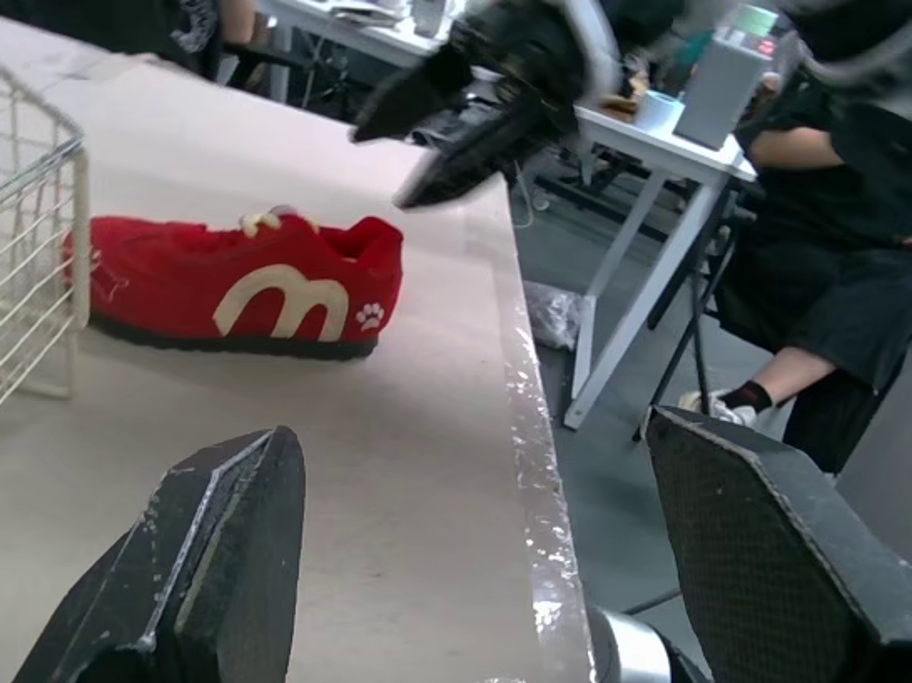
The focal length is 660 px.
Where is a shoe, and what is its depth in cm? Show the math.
Location: (279, 284)
Endpoints: (239, 349), (248, 218)
Apparent size = sqrt((248 - 239)**2 + (349 - 218)**2) = 131 px
Real size ~ 6.1 cm
Distance = focal length * real size / apparent size = 660 * 6.1 / 131 = 30.7 cm
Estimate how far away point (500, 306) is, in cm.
42.4
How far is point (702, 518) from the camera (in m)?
0.085
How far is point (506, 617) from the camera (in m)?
0.236
